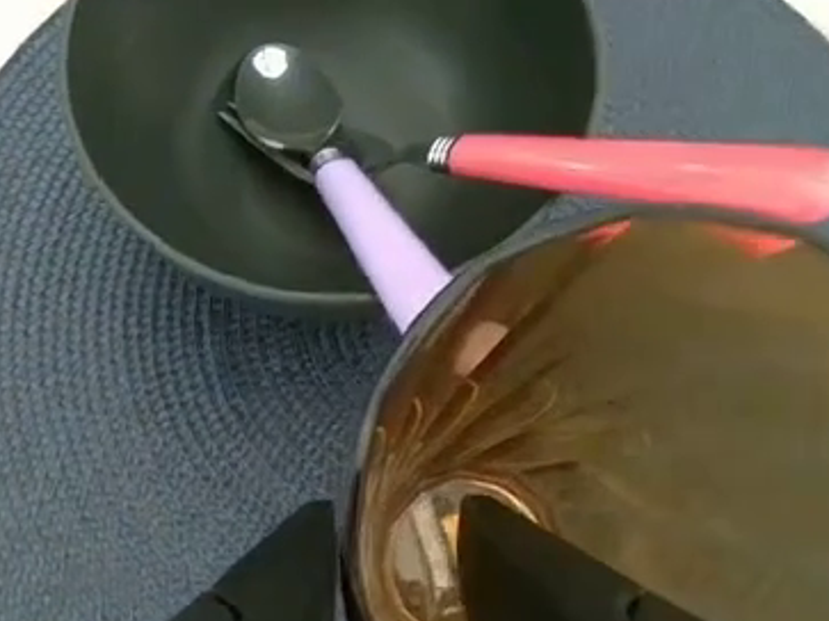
If the photo were rotated 180 degrees, which side of the lilac-handled spoon at (366, 206) would the pink-handled spoon at (629, 172) be on, right or left?
left
Would turning the camera right swing it away from or toward the pink-handled spoon at (629, 172)?
toward
